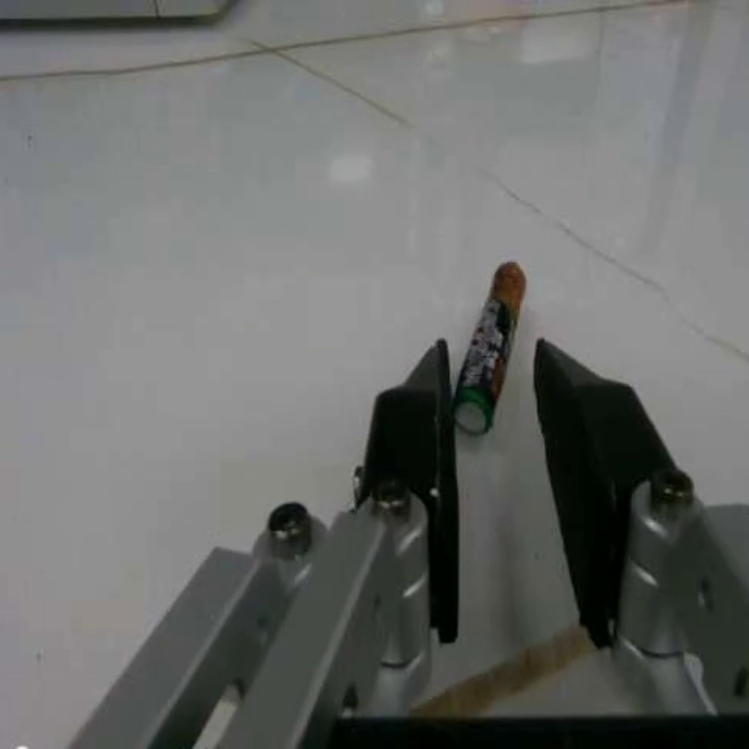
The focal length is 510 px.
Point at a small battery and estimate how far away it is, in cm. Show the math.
Position in the image: (490, 347)
Edges: (469, 342), (508, 353)
Size in the image = √((508 − 469)² + (353 − 342)²) = 41 px
Actual size ≈ 1.0 cm
Depth = focal length × actual size / size in the image = 510 × 1.0 / 41 = 12.4 cm
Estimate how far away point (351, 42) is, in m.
0.263
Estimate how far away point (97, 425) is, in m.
0.120
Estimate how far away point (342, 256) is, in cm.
15.7
